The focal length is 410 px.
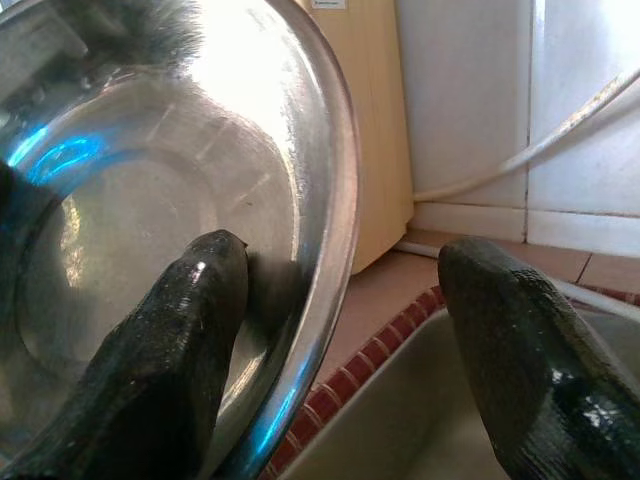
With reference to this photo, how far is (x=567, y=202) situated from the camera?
35.9cm

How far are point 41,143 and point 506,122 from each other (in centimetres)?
36.5

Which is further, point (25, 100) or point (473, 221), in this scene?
point (473, 221)

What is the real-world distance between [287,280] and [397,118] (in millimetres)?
324

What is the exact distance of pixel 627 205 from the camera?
33.1cm

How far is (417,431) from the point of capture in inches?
12.54

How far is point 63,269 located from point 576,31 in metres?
0.39

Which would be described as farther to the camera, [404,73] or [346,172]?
[404,73]

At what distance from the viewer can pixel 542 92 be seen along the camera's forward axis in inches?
13.57

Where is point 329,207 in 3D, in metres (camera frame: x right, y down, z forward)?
(0.002, -0.005, 0.080)

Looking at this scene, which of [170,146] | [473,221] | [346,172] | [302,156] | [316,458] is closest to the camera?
[346,172]

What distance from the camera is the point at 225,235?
9.0 cm

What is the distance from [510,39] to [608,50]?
76 millimetres

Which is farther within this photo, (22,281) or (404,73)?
(404,73)

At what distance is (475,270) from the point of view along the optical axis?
0.08 m

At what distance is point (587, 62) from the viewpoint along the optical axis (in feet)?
1.04

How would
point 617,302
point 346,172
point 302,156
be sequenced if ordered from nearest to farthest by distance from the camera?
point 346,172 < point 302,156 < point 617,302

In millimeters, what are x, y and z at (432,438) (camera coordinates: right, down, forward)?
(96, 172, 331)

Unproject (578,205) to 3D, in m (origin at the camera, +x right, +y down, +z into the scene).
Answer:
(0.234, -0.025, 0.354)

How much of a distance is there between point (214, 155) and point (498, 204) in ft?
1.15

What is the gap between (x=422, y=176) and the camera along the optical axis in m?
0.45

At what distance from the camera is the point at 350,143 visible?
0.276 feet
